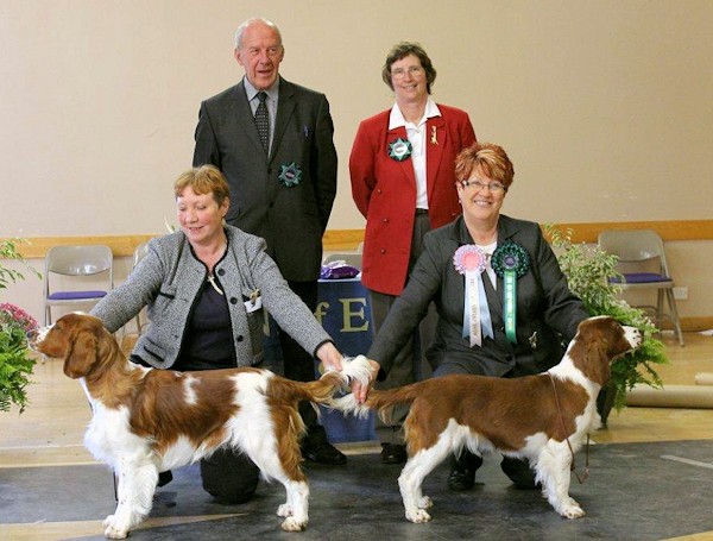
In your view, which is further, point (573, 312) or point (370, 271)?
point (370, 271)

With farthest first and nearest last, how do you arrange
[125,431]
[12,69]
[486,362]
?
[12,69] > [486,362] > [125,431]

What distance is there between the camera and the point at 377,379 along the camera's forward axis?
3.70 metres

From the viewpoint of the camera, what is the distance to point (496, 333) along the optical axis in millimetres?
3855

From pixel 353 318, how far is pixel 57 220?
4.21 m

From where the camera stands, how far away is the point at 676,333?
8.29m

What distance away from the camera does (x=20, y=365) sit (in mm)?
4473

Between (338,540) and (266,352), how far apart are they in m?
1.52

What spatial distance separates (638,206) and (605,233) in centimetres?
44

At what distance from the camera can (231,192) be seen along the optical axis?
14.7 ft

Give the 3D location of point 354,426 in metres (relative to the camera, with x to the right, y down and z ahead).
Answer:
(-0.01, 0.73, 4.84)

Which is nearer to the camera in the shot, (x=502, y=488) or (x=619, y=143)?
(x=502, y=488)

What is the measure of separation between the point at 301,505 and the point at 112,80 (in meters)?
5.63

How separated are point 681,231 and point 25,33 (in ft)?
18.5

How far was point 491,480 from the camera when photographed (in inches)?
160

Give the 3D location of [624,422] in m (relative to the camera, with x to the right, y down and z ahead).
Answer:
(1.35, 0.77, 5.20)

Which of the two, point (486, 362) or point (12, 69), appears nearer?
point (486, 362)

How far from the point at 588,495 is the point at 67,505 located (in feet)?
6.35

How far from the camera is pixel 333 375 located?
3.38 meters

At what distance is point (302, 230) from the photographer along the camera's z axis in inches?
176

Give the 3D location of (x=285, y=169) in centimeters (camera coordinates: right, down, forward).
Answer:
(-30, -44, 444)

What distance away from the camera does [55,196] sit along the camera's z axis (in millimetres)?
8234

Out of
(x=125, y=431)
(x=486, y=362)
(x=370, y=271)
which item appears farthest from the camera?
(x=370, y=271)
